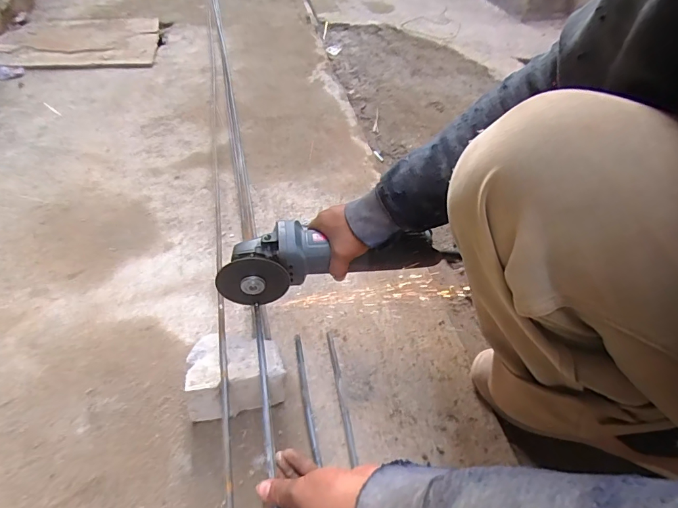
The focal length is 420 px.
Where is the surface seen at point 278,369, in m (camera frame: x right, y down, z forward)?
(-0.070, 0.134, 0.480)

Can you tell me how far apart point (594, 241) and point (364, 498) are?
239 millimetres

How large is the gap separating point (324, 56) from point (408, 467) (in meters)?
1.456

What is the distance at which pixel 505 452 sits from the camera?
1.611 feet

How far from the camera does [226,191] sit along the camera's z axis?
838 millimetres

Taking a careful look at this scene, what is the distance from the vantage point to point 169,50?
1.417 m

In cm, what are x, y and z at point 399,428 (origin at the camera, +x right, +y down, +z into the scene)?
(7.3, 21.4, 50.8)

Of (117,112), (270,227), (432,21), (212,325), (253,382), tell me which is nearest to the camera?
(253,382)

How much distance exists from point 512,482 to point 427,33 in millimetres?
1819

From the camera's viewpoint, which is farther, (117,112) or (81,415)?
(117,112)

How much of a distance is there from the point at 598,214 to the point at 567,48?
0.163 m

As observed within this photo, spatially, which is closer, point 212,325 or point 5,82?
point 212,325

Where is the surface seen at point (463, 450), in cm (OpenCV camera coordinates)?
(14.8, 23.5, 49.4)

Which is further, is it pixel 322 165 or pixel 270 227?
pixel 322 165

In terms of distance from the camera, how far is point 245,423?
49.7 cm

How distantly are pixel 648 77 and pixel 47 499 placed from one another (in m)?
0.636

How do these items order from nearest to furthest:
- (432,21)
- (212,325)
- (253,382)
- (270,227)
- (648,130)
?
(648,130)
(253,382)
(212,325)
(270,227)
(432,21)

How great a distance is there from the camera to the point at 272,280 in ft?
1.653

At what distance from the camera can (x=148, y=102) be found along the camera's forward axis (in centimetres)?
108.7

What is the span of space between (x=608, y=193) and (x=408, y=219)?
25.0 centimetres

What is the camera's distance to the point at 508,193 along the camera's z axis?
0.268 m

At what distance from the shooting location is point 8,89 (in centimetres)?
113.0

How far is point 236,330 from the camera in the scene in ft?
1.942
